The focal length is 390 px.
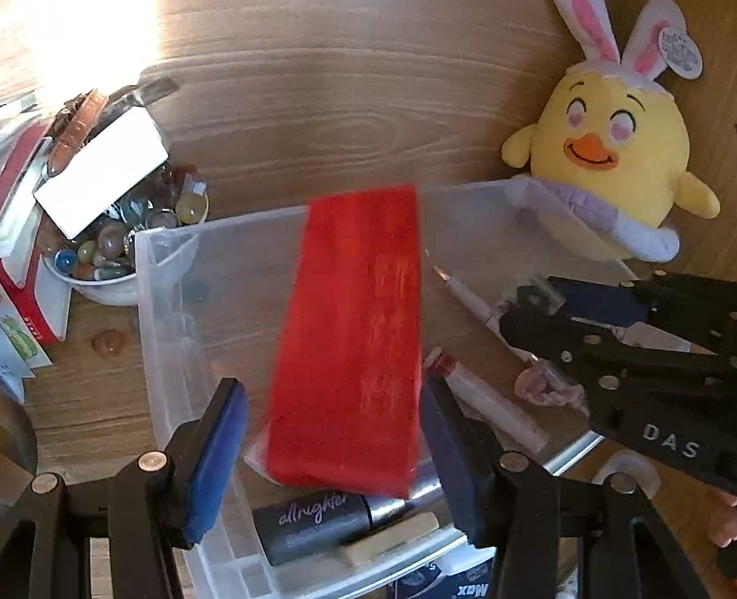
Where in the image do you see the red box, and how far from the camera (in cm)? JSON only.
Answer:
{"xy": [351, 336], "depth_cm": 15.2}

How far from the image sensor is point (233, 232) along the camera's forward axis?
175 millimetres

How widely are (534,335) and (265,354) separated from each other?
0.142 m

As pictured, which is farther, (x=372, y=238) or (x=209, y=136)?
(x=209, y=136)

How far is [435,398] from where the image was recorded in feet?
0.339

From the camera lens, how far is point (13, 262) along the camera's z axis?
0.133 metres

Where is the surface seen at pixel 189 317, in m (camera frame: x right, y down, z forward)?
(-0.099, 0.011, 0.199)

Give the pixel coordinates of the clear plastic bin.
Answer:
(171, 323)

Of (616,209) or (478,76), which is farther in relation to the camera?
(478,76)

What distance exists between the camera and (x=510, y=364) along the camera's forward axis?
232 mm

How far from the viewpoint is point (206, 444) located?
0.081 m

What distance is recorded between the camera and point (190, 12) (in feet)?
0.552

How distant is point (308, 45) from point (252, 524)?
0.276 metres

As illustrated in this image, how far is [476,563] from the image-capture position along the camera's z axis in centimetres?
13.7

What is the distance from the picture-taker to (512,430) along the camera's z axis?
0.626ft

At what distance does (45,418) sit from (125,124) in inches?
6.59

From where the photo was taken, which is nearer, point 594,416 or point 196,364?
point 594,416

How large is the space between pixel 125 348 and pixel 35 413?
0.238 feet

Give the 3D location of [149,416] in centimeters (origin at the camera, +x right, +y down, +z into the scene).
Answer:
(-11.4, 6.3, 17.4)
